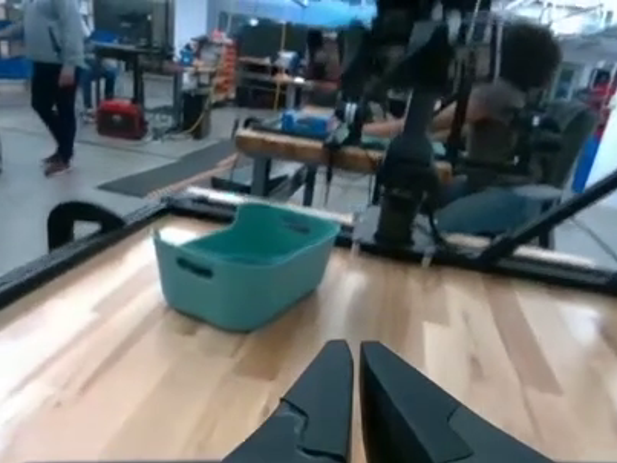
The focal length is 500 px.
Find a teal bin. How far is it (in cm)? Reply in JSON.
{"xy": [238, 275], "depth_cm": 46.6}
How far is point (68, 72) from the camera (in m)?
3.350
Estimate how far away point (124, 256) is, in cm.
61.8
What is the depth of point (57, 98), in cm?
343.8
